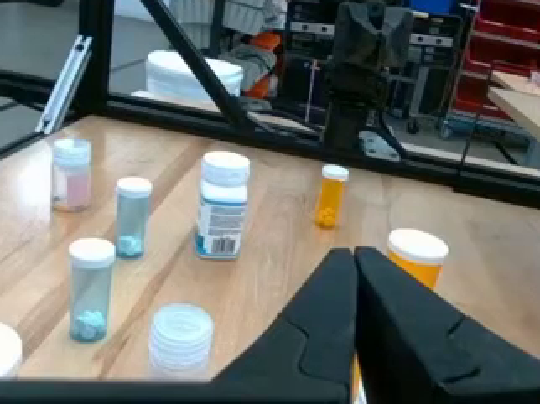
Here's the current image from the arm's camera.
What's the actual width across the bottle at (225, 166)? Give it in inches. It's about 1.4 inches across.
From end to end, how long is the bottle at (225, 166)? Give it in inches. It measures roughly 3.5 inches.
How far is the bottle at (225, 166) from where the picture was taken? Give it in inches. It's about 17.2 inches away.
